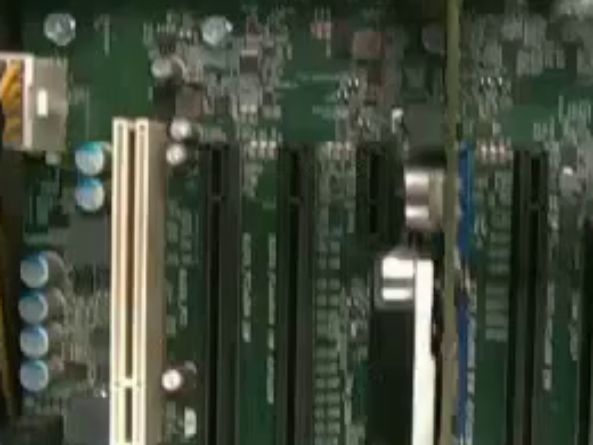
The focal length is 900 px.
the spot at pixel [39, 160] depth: 25 centimeters
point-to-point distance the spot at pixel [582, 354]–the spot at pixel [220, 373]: 10 centimeters
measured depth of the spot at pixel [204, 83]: 24 centimeters
